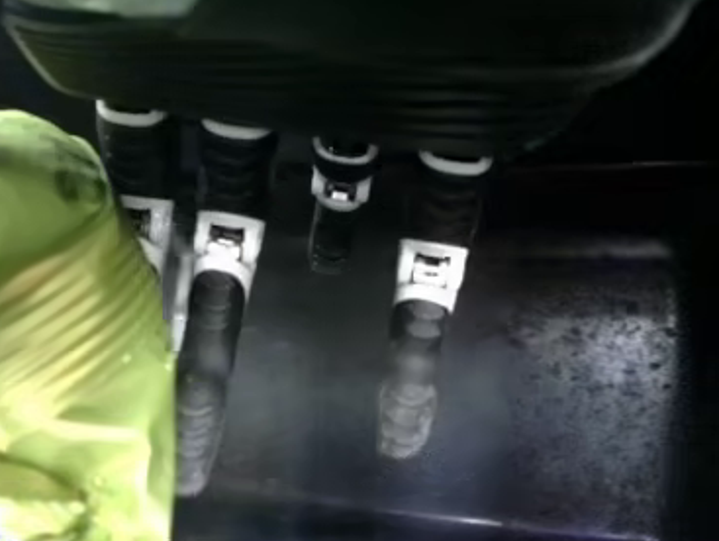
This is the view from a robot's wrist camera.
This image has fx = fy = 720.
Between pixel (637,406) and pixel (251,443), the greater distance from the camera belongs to pixel (251,443).
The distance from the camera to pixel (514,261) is 12.5 in.
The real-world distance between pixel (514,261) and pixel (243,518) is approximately 6.9 in.
